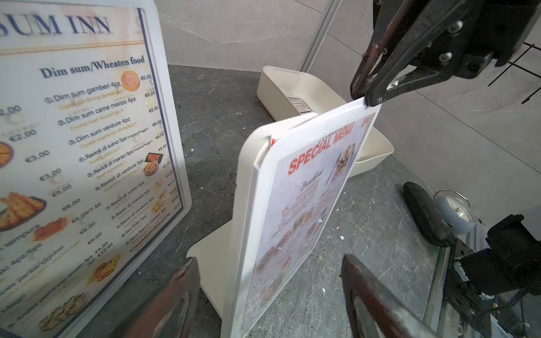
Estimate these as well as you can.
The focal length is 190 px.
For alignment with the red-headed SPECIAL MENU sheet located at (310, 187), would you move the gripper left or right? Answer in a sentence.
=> With respect to the fingers, the red-headed SPECIAL MENU sheet located at (310, 187) is located on the right.
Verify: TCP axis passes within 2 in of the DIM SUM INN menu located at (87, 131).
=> No.
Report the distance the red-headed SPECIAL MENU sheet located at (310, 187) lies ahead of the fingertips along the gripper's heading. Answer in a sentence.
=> Only counting the approach direction, the red-headed SPECIAL MENU sheet located at (310, 187) is forward of the fingertip plane by 4.9 cm.
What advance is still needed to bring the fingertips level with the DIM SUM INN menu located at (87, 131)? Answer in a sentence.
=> To be level with the DIM SUM INN menu located at (87, 131), the gripper must still advance 5.5 cm.
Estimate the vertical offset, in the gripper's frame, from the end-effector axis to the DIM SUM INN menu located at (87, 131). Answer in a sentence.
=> The up/down move of the end effector in its own frame that lines it up with the DIM SUM INN menu located at (87, 131) is 4.9 cm up.
